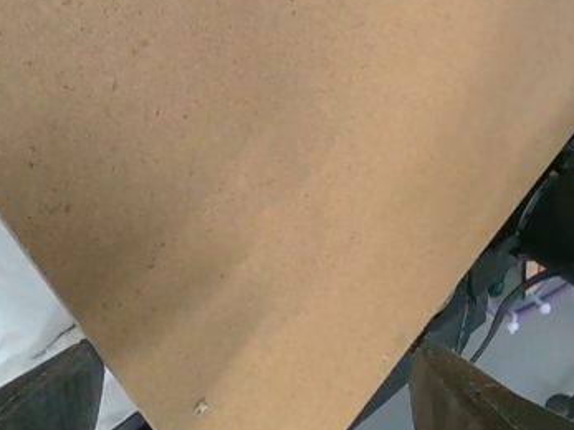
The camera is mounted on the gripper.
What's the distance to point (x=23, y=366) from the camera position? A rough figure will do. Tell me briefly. The depth of point (x=23, y=366) is 23 centimeters.
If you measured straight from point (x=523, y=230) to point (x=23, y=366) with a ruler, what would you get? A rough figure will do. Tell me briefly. The direct distance between point (x=523, y=230) and point (x=23, y=366) works out to 28 centimeters.
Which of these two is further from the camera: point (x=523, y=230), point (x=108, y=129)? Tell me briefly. Out of point (x=523, y=230) and point (x=108, y=129), the one further from the camera is point (x=523, y=230).
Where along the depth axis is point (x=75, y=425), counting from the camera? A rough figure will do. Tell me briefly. In camera coordinates, point (x=75, y=425) has a depth of 12 centimeters.
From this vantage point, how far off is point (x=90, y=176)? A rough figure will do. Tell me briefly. The depth of point (x=90, y=176) is 12 centimeters.
